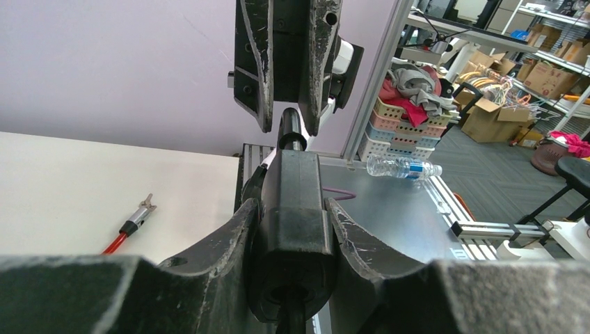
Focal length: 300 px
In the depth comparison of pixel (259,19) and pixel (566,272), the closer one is pixel (566,272).
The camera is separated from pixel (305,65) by 19 centimetres.
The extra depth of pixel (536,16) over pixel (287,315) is 375 centimetres.
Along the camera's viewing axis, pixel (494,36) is 81 centimetres out.
